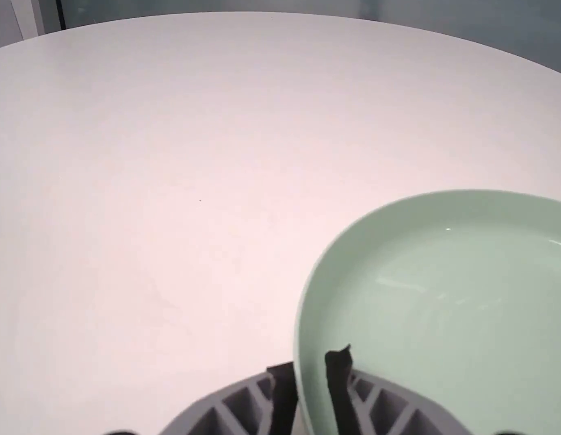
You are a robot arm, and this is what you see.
3D dist pixel x=301, y=22 to pixel x=256, y=272 = 60 centimeters
measured depth of pixel x=109, y=312 = 15 centimeters
pixel x=256, y=272 depth from viewpoint = 17 centimeters
pixel x=154, y=261 distance from lens = 18 centimeters
3D distance between pixel x=109, y=312 and pixel x=161, y=356 = 3 centimeters
pixel x=20, y=114 camera depth = 34 centimeters
farthest of pixel x=449, y=163 and pixel x=161, y=356 = pixel x=449, y=163
d(pixel x=449, y=163, pixel x=20, y=114) = 35 centimeters
